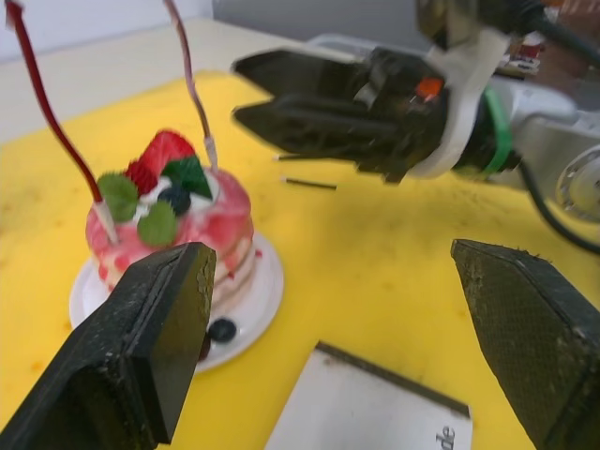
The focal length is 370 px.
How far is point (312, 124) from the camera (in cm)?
17.8
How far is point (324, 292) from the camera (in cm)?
24.3
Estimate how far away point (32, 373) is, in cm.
19.2
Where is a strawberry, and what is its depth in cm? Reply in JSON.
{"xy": [170, 145], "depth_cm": 20.0}
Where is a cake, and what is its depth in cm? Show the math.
Location: (180, 202)
Endpoints: (109, 206), (252, 224)
Size in pixels = sqrt((252 - 109)^2 + (224 - 206)^2) = 144 px
Real size: about 7.3 cm
Depth = focal length * real size / size in pixels = 370 * 7.3 / 144 = 18.8 cm
